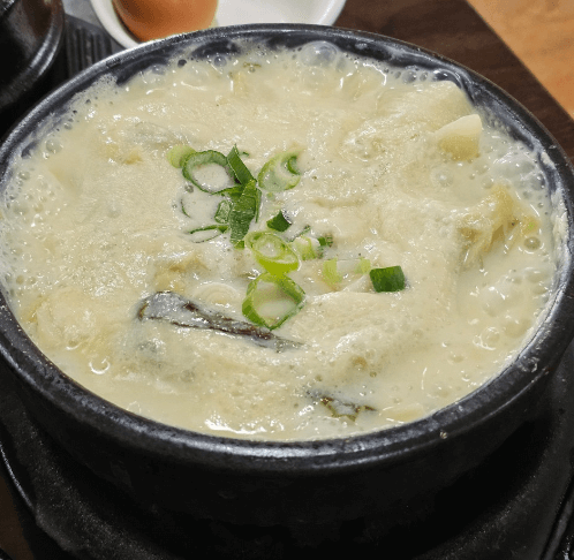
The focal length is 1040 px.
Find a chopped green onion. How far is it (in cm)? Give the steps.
Location: (243, 212)
Edge pixels: (233, 243), (254, 179)
Size in pixels = √((254 − 233)² + (243 − 179)²) = 67 px
Real size ≈ 1.8 cm
Distance from the camera = focal length × real size ÷ size in pixels = 1040 × 1.8 ÷ 67 = 27.9 cm
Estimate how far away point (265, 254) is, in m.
0.266
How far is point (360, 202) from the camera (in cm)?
28.0
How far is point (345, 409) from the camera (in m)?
0.235
